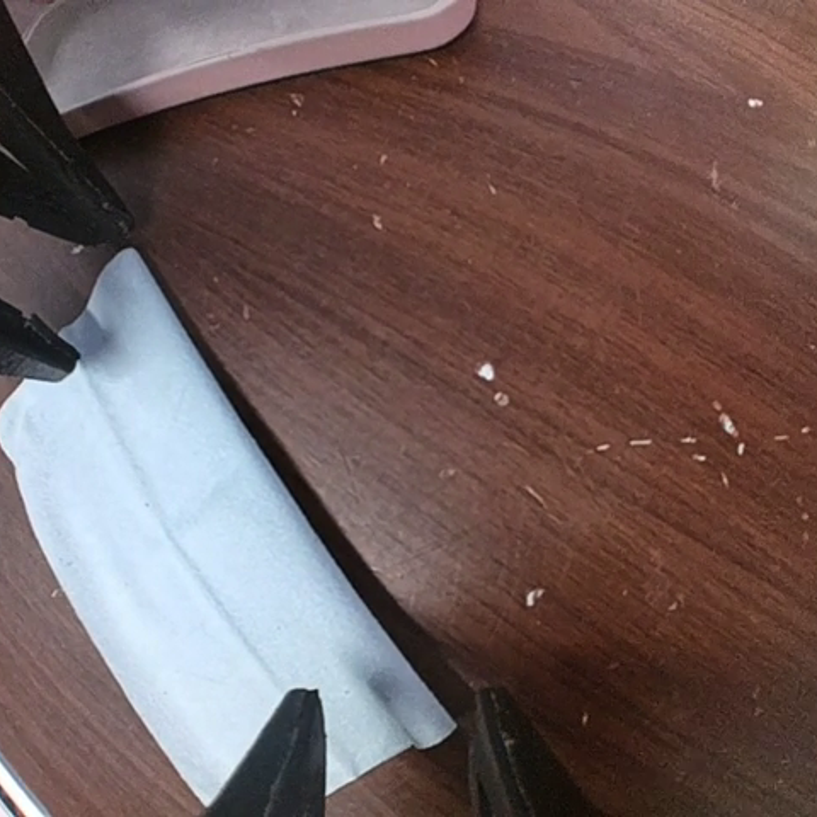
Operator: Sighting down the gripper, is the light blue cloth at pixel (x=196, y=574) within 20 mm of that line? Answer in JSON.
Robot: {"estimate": false}
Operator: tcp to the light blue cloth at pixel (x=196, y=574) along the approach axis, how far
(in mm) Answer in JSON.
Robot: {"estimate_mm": 34}
